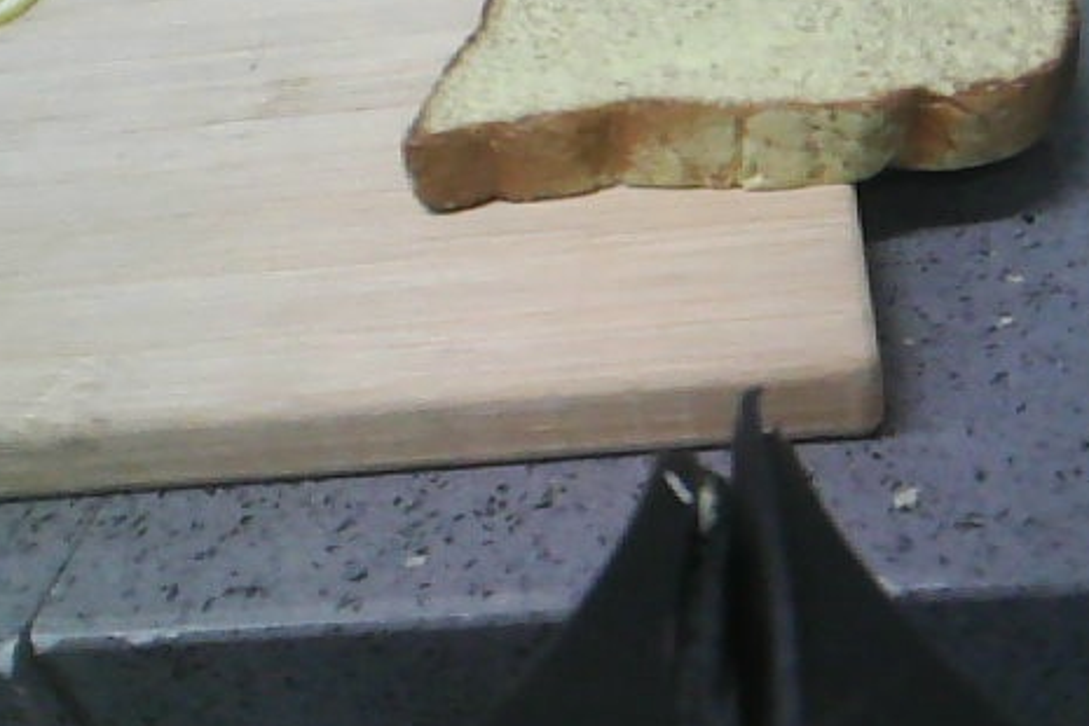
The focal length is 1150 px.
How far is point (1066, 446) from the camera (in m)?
0.191
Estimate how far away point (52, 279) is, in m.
0.240
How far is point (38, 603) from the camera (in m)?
0.189
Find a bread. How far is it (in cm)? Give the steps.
Pixel: (788, 48)
Opposite edges: (443, 74), (1076, 31)
Size in the image = √((1076 − 443)² + (74 − 31)²) = 634 px
Actual size ≈ 13.9 cm
Depth = focal length × actual size ÷ size in the image = 1150 × 13.9 ÷ 634 = 25.2 cm
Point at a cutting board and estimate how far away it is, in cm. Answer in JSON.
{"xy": [214, 291], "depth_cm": 22.9}
